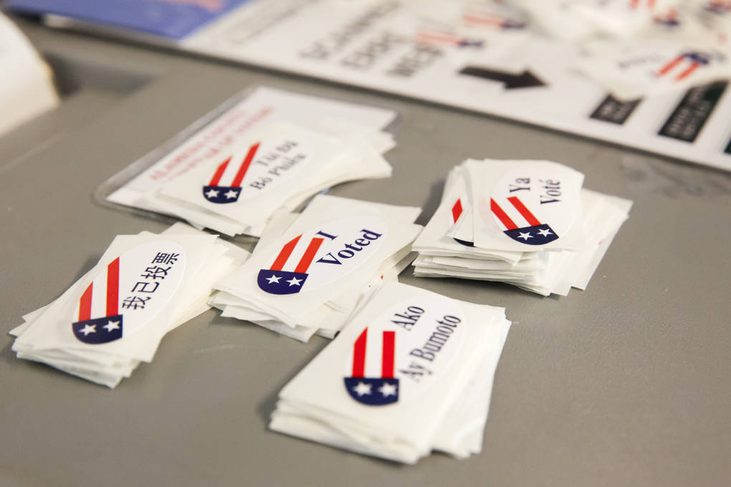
* **the i voted sticker seen at 322,255 depth:** 34 cm
* **the stack of stickers seen at 270,175 depth estimate:** 37 cm
* **farthest of pixel 441,9 and pixel 615,405:** Pixel 441,9
* **pixel 280,84 depth from viewpoint:** 47 cm
* **depth to pixel 134,360:** 31 cm
